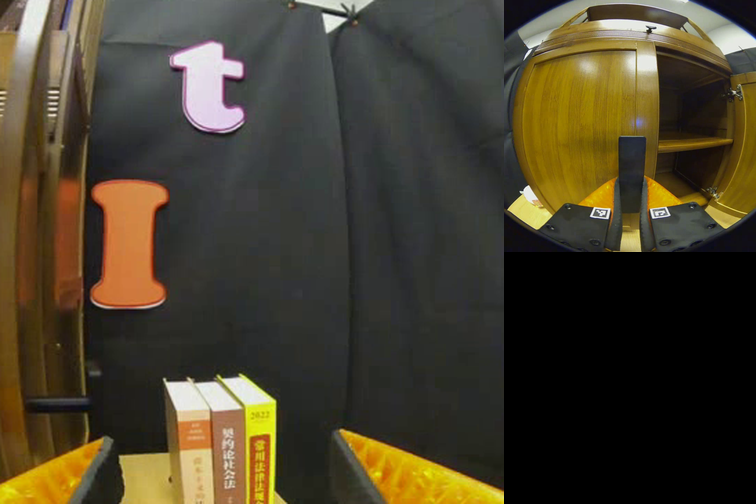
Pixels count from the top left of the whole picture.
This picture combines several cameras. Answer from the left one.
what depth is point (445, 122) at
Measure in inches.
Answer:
Roughly 38.2 in.
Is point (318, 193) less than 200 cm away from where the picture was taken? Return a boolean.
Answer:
True
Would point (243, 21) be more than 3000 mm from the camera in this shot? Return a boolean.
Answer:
False
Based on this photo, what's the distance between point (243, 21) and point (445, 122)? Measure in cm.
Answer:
Somewhere around 73.3 cm.
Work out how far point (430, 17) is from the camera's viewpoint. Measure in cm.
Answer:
98.2 cm or so.
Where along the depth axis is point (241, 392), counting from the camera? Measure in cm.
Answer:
Estimated at 62.1 cm.
